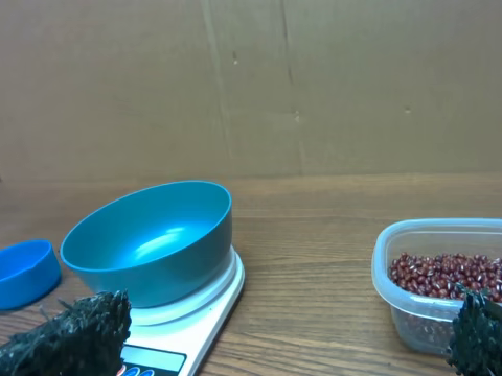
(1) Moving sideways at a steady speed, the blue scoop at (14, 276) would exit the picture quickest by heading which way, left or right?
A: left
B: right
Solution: A
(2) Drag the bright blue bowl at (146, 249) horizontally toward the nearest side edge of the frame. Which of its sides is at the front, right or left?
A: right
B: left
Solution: B
